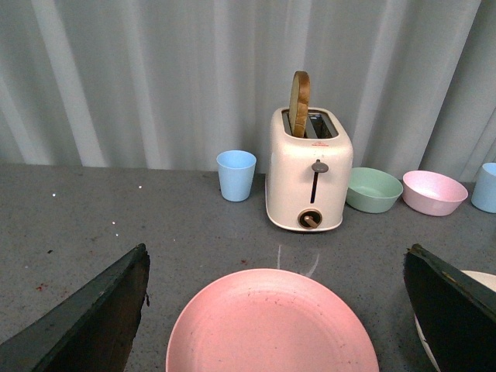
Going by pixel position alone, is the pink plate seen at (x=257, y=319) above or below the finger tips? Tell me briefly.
In the picture, the pink plate seen at (x=257, y=319) is below the finger tips.
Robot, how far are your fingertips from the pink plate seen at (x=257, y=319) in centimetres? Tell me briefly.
33.2 centimetres away.
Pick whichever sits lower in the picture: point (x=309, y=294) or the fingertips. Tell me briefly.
In the picture, point (x=309, y=294) appears lower than the fingertips.
